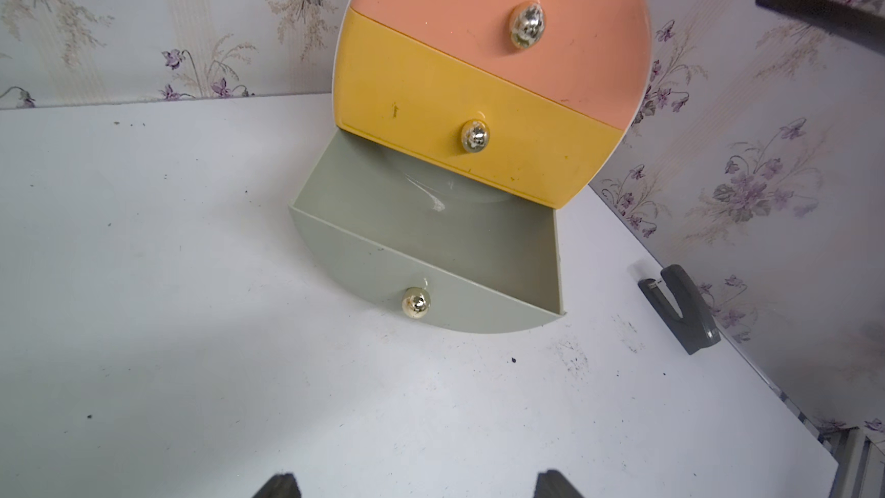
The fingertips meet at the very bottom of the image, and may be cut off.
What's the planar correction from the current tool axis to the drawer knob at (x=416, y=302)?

0.1 inches to the left; 1.5 inches down

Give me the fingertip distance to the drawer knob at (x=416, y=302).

7.0 inches

